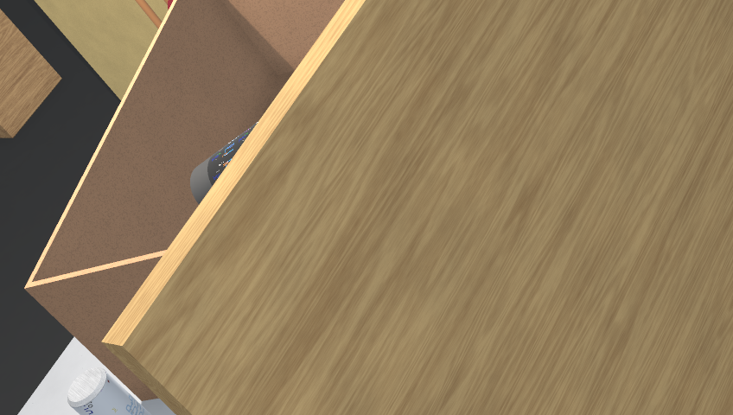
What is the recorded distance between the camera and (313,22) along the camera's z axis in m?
1.89

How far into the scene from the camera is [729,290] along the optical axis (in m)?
1.20

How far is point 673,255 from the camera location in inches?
44.45

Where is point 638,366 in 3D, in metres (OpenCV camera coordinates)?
(0.226, 0.132, 1.096)

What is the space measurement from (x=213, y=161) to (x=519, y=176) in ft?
2.48

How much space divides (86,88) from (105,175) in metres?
2.74

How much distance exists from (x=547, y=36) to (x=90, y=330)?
744 mm

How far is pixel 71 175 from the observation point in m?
3.90

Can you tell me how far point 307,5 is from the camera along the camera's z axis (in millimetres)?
1865

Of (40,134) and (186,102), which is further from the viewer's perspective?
(40,134)

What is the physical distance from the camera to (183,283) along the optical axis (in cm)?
74.9

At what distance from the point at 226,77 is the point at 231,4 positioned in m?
0.11

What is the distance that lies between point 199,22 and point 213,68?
0.07 meters

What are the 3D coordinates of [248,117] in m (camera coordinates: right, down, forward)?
(-0.170, -0.130, 1.895)

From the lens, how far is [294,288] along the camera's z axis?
2.661ft

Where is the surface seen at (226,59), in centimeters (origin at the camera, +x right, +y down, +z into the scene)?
(-19.9, -21.1, 187.8)

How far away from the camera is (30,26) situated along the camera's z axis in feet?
16.16

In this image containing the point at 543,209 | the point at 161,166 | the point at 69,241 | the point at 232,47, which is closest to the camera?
the point at 543,209

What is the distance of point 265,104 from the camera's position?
1938mm

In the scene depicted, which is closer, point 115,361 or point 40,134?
point 115,361

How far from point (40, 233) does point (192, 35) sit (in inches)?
81.54

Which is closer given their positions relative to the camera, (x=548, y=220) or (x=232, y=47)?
(x=548, y=220)

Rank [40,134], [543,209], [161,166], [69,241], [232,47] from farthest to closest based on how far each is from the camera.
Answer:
[40,134] → [232,47] → [161,166] → [69,241] → [543,209]
